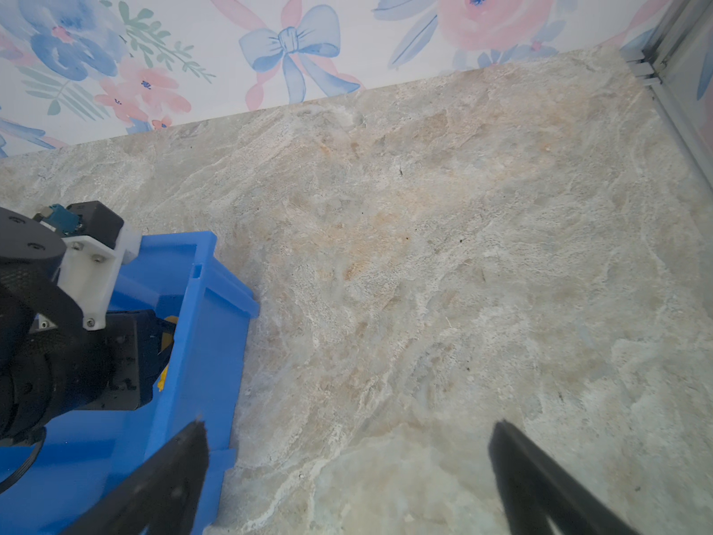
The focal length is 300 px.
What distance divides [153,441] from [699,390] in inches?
16.82

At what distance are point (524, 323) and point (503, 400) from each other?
73 millimetres

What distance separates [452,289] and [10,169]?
778 mm

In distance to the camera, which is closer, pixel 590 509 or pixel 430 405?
pixel 590 509

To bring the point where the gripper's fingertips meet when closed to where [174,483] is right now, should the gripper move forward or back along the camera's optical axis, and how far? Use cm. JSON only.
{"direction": "back", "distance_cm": 1.9}

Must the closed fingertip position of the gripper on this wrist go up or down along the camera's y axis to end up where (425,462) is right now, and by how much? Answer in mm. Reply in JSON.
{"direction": "down", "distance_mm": 112}

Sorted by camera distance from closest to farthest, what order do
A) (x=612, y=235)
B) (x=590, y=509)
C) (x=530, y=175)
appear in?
(x=590, y=509) < (x=612, y=235) < (x=530, y=175)

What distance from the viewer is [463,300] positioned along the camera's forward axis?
0.316 metres

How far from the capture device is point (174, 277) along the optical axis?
0.319m

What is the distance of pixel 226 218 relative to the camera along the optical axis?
40.6cm

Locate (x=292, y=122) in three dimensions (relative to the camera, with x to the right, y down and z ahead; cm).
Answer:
(-9.8, -20.7, 45.7)

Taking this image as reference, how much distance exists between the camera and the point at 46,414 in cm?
18.0

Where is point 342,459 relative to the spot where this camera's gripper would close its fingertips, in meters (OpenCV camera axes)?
(-0.011, 0.116, 0.184)

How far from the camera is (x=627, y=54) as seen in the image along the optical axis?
16.86 inches

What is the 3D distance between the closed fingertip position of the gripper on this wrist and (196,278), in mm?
201

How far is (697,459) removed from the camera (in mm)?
241

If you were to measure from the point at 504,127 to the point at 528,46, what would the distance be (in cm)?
14.0

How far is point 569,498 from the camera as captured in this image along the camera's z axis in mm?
64

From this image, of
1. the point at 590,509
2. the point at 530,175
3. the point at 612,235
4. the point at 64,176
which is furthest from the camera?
the point at 64,176

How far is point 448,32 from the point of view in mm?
411

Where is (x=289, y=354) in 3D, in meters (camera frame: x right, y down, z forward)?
(-0.072, 0.088, 0.323)

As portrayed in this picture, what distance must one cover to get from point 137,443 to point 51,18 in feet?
1.686

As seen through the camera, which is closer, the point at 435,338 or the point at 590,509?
the point at 590,509

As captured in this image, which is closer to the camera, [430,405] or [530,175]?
[430,405]

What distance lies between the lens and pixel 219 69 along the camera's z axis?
1.460ft

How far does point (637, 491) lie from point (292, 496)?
11.07 inches

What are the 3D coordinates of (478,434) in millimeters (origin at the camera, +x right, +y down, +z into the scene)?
(108, 139, 269)
